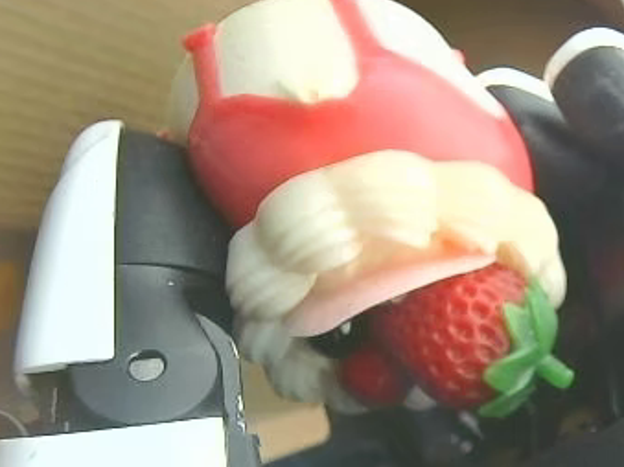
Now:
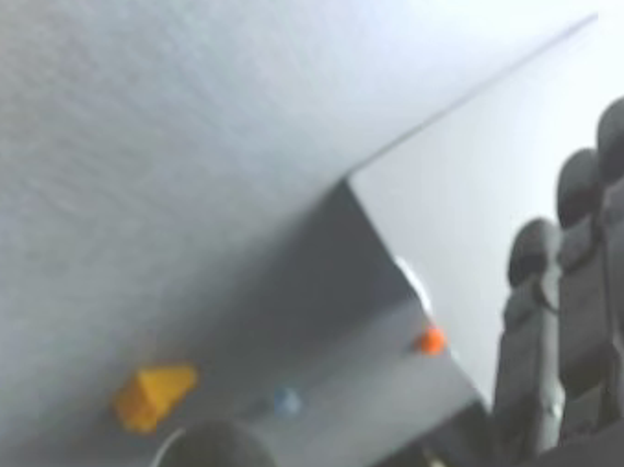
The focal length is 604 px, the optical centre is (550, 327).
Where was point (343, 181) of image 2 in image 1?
out of view
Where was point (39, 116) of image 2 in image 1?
out of view
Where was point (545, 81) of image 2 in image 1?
out of view
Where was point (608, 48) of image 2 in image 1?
out of view
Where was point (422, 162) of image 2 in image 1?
out of view
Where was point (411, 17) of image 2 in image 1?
out of view
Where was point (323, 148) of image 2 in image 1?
out of view
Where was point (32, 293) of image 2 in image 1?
out of view
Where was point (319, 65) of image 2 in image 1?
out of view
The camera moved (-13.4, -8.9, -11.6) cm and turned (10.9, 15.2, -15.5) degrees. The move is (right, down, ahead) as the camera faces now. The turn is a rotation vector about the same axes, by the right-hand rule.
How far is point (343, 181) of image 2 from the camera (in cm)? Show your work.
Match in image 1: out of view, so can't triangulate
Depth by eye ≈ 28.2 cm
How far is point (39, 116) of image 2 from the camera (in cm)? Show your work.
Match in image 1: out of view, so can't triangulate
Depth by eye ≈ 17.5 cm
